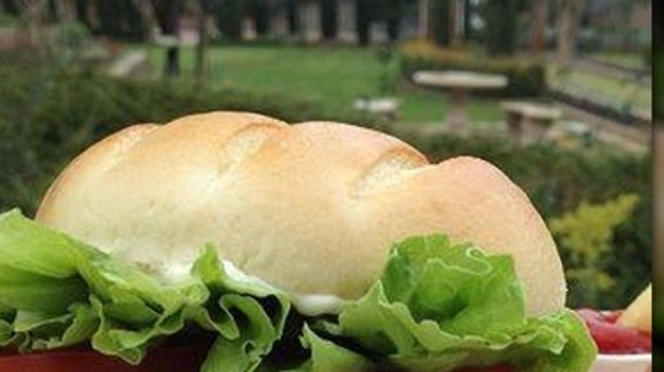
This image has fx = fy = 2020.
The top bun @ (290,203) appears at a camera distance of 0.440 meters.
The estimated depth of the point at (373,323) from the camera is 0.410 meters.
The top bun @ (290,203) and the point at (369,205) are 0.017 meters apart.
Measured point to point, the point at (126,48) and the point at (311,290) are 0.065 meters apart.
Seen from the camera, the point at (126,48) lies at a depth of 0.430 meters.
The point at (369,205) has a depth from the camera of 0.438 meters.
